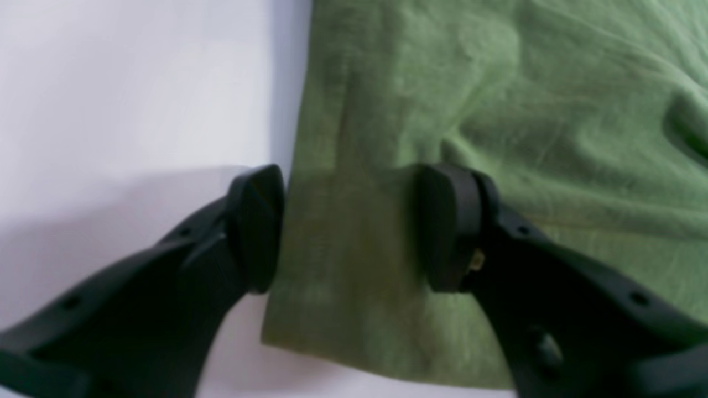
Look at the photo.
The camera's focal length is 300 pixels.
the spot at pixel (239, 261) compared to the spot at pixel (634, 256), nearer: The spot at pixel (239, 261).
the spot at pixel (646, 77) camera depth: 11.9 centimetres.
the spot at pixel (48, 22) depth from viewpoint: 12.6 centimetres.
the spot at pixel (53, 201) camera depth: 12.2 centimetres.
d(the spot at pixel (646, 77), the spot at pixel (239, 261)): 16.7 centimetres.
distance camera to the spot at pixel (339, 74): 10.8 centimetres.
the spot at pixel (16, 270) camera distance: 12.0 centimetres.
